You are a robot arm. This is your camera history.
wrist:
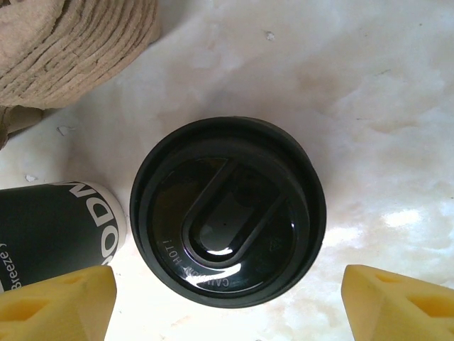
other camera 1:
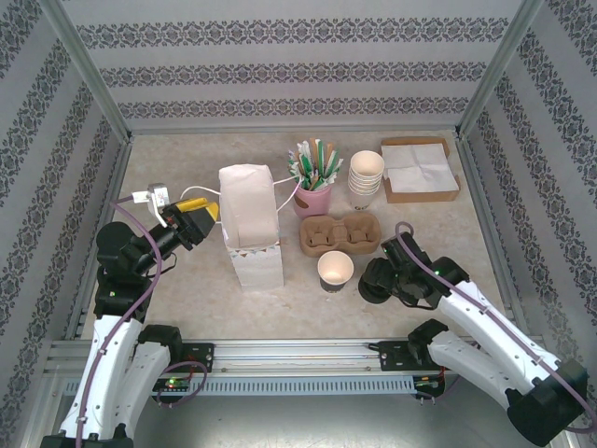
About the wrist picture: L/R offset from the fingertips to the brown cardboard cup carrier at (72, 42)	2 inches left
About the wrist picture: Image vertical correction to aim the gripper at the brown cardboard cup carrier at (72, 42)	up
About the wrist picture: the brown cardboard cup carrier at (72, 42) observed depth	4 inches
